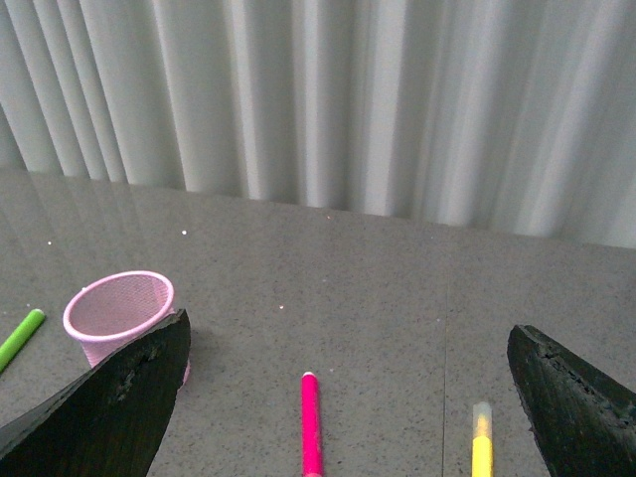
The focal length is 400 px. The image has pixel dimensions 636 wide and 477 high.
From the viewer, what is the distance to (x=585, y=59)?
0.510 metres

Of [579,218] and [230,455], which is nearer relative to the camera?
[230,455]

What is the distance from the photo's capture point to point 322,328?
0.450 meters

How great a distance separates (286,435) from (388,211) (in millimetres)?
435

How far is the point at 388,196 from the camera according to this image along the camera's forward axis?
0.667m

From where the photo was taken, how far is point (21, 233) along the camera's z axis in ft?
2.104

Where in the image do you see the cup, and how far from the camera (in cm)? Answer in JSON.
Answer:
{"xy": [117, 313], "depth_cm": 38.3}

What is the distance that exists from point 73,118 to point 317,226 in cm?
52.8

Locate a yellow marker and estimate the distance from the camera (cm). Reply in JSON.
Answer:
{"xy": [481, 442], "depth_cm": 32.2}

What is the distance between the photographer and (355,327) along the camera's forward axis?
45.1cm

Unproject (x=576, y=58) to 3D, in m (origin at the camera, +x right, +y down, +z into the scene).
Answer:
(0.340, -0.244, 0.515)

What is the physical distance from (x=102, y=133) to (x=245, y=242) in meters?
0.401

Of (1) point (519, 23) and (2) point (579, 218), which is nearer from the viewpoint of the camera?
(1) point (519, 23)

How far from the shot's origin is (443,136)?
0.626m

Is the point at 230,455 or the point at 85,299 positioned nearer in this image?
the point at 230,455

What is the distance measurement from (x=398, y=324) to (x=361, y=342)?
2.13 inches

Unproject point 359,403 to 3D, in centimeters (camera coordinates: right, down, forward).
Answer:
(3.8, 14.8, 36.5)

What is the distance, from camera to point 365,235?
0.633 metres

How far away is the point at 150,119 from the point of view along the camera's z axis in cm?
74.0

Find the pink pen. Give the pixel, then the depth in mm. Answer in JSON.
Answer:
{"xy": [311, 423], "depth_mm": 339}
